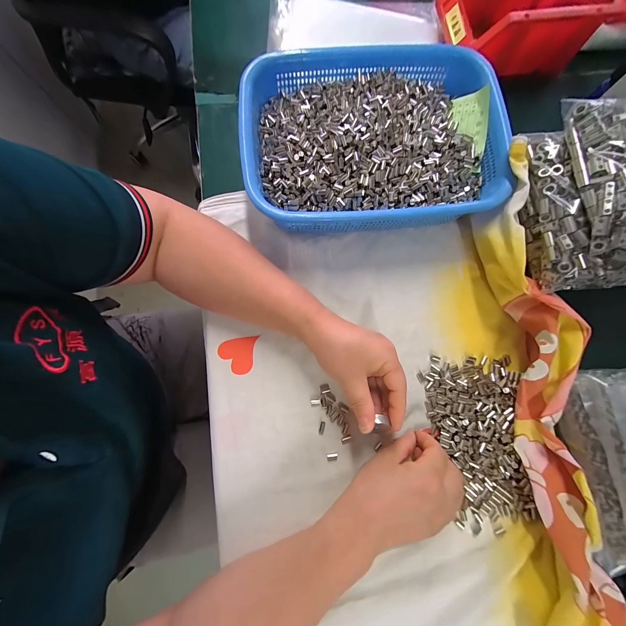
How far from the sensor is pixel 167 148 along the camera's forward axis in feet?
3.61

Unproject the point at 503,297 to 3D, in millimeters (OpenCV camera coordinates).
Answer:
(211, -17, 295)

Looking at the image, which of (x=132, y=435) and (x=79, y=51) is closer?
(x=132, y=435)

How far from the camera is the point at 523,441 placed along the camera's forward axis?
0.933ft

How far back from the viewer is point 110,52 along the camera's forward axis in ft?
2.24

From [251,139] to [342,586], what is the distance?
1.420 ft

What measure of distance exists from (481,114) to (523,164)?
0.314 ft

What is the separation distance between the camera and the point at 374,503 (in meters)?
0.23

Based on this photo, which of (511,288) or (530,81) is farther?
(530,81)

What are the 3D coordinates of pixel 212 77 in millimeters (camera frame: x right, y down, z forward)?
(-149, -350, 395)

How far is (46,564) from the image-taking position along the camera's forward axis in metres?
0.17

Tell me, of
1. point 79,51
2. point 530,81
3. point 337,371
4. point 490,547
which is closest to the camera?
point 337,371

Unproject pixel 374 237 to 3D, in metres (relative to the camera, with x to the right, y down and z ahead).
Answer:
(0.078, -0.096, 0.337)

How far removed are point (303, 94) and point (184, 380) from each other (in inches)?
17.18

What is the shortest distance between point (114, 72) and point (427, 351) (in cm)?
108.0

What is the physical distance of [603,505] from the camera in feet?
0.85

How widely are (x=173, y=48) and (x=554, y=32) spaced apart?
75.9cm

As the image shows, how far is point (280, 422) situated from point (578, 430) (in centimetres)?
30.9

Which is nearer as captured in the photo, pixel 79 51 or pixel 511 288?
pixel 511 288

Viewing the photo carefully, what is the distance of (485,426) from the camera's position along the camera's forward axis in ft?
0.95

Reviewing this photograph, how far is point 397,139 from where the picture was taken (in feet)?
0.98

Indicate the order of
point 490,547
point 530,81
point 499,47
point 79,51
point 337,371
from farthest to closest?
point 79,51
point 530,81
point 499,47
point 490,547
point 337,371

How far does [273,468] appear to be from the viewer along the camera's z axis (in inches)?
11.23
